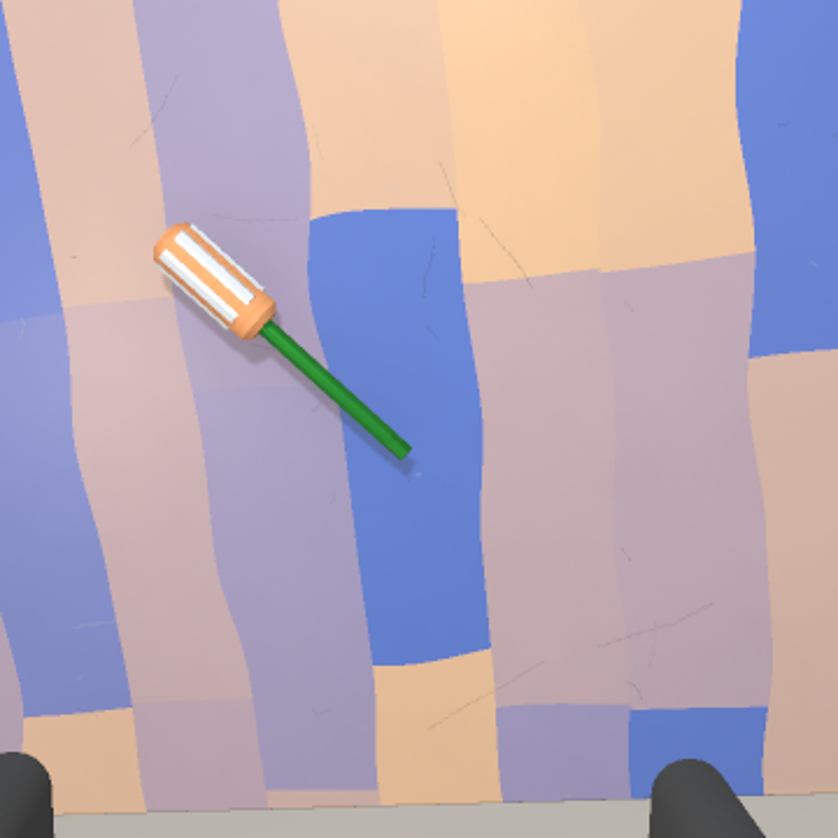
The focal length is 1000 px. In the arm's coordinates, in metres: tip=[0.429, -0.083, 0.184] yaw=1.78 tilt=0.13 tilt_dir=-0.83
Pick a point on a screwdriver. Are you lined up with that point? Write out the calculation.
Screwdriver: pixel (254, 315)
Going straight down, the gripper lands at: (430, 409)
Gap right in the image ≈ -0.069 m
Gap up in the image ≈ 0.040 m
Image right, in the arm's axes = (cos(yaw), sin(yaw)) = (cos(1.78), sin(1.78)) = (-0.208, 0.978)
Image up, in the arm's axes = (-sin(yaw), cos(yaw)) = (-0.978, -0.208)
Move = gap right * image right + gap up * image up = -0.069 * (-0.208, 0.978) + 0.040 * (-0.978, -0.208) = (-0.025, -0.076) m
Goal = tip + move = (0.429, -0.083) + (-0.025, -0.076) = (0.404, -0.159) m
Distance to move = sqrt((-0.025)^2 + (-0.076)^2) = 0.080 m
Lined up (within 0.02 m)? 0.080 >= 0.02, so no
